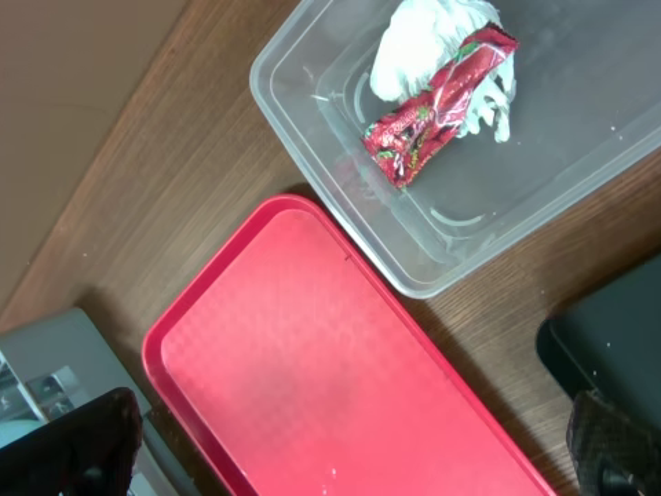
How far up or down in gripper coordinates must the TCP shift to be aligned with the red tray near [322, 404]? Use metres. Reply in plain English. It's 0.245 meters down.
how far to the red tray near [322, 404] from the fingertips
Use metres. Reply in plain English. Something like 0.356 meters.
